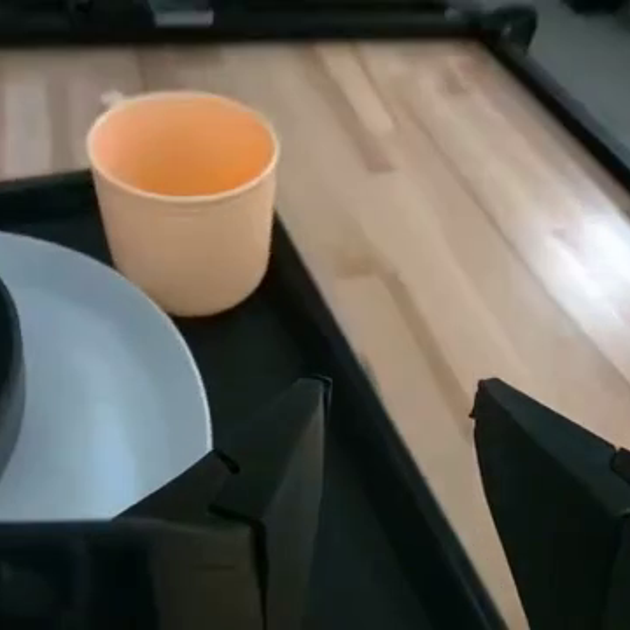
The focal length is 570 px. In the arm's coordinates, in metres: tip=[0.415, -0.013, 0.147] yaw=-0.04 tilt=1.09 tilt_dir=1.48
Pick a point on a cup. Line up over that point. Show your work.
Cup: pixel (182, 147)
Spot straight below the gripper: (337, 624)
Offset right in the image ≈ -0.095 m
Offset up in the image ≈ 0.202 m
Image right, in the arm's axes = (cos(yaw), sin(yaw)) = (cos(-0.04), sin(-0.04)) = (0.999, -0.040)
Image up, in the arm's axes = (-sin(yaw), cos(yaw)) = (0.040, 0.999)
Move = offset right × image right + offset up × image up = -0.095 × (0.999, -0.040) + 0.202 × (0.040, 0.999) = (-0.087, 0.206) m
Target = tip + move = (0.415, -0.013) + (-0.087, 0.206) = (0.328, 0.193) m
Length of the move = √((-0.087)² + 0.206²) = 0.224 m
Lined up before moving (within 0.02 m)? 0.224 ≥ 0.02, so no
